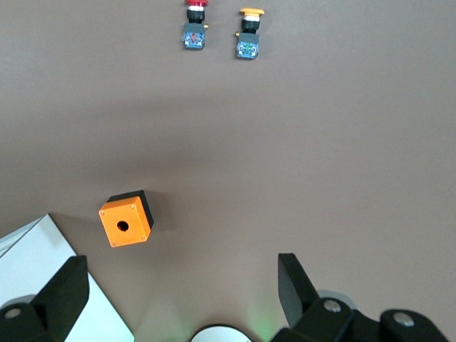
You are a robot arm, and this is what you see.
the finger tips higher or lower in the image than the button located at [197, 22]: lower
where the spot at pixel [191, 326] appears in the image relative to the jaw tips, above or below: below
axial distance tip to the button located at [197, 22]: 15 in
